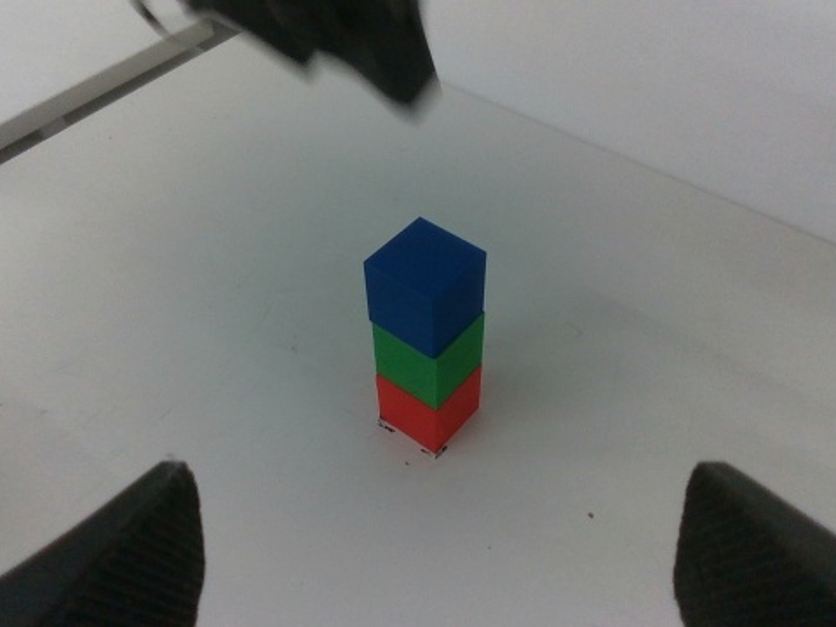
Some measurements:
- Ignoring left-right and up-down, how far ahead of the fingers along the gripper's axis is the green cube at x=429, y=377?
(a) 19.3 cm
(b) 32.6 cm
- (b)
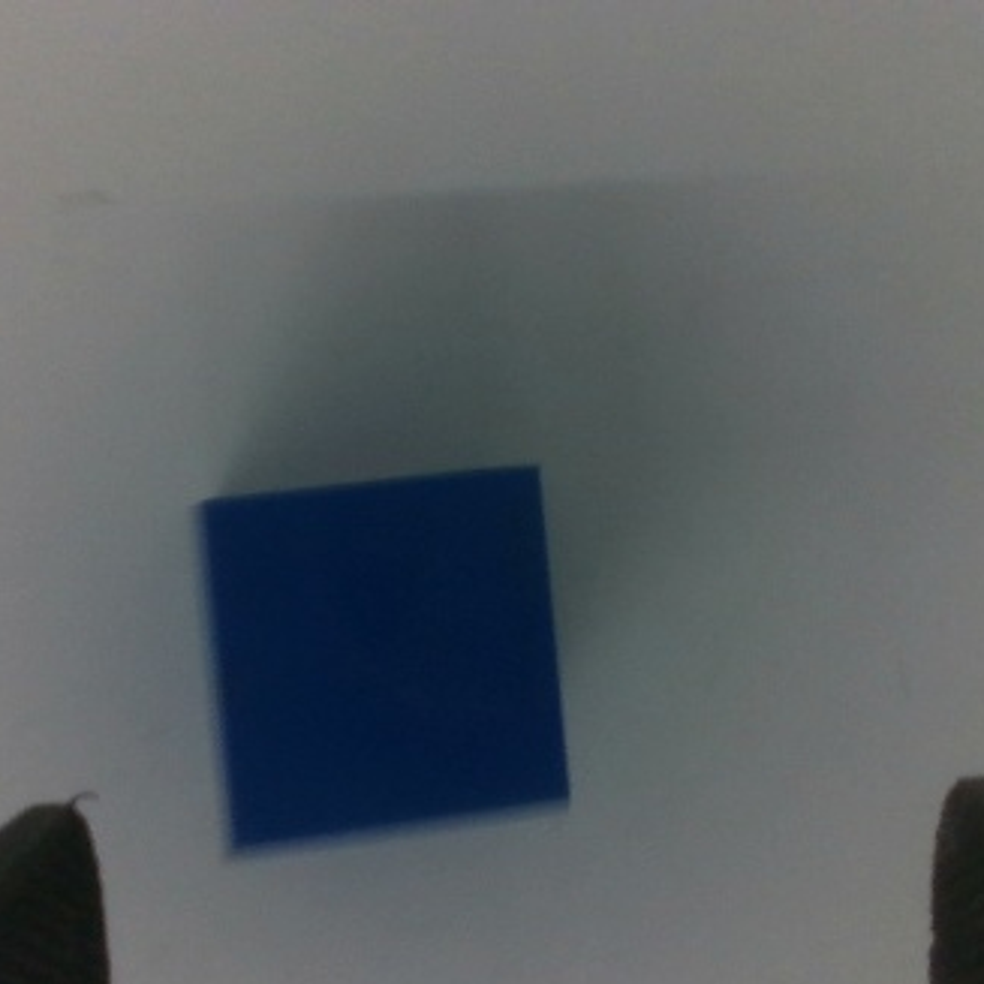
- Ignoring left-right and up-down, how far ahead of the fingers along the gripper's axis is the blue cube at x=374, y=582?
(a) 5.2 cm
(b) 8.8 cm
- (b)
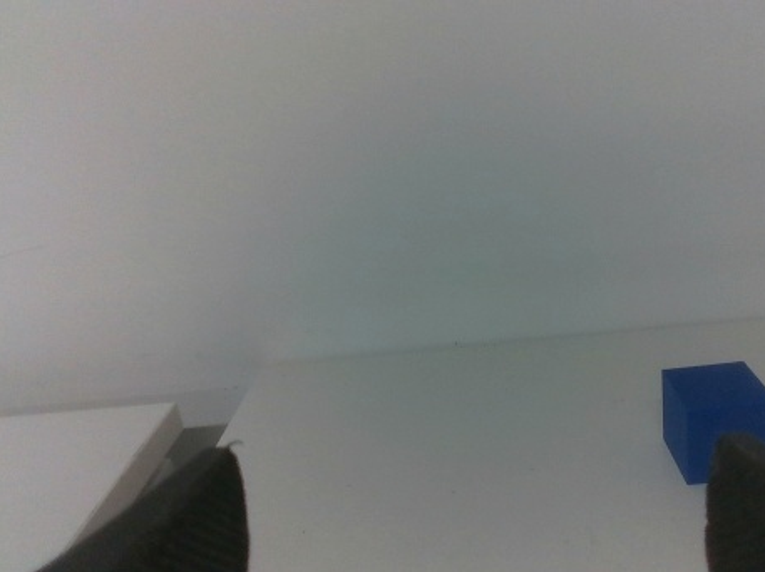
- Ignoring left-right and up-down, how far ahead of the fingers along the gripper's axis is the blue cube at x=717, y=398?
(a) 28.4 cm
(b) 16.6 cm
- (a)
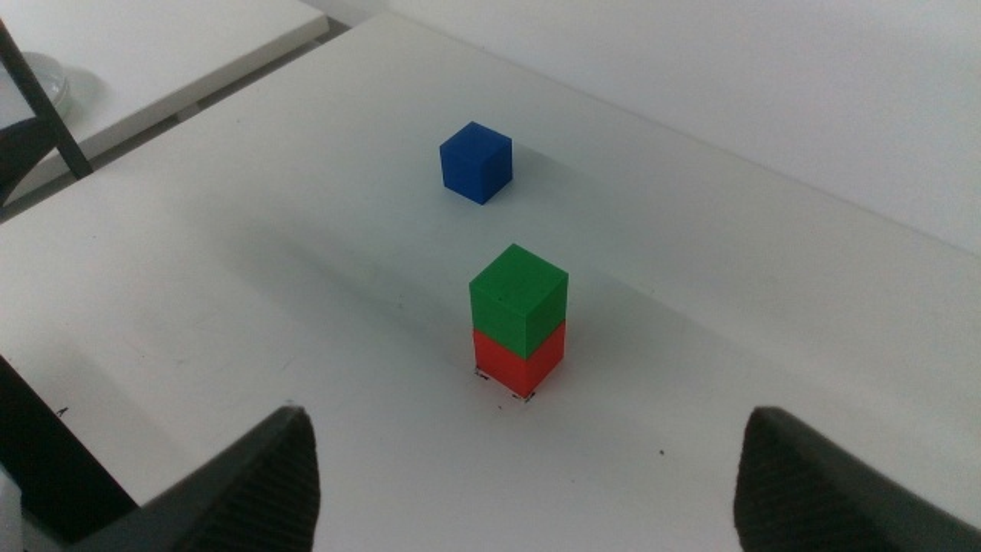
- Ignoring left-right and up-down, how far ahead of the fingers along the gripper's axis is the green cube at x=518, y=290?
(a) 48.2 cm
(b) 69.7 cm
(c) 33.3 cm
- (c)
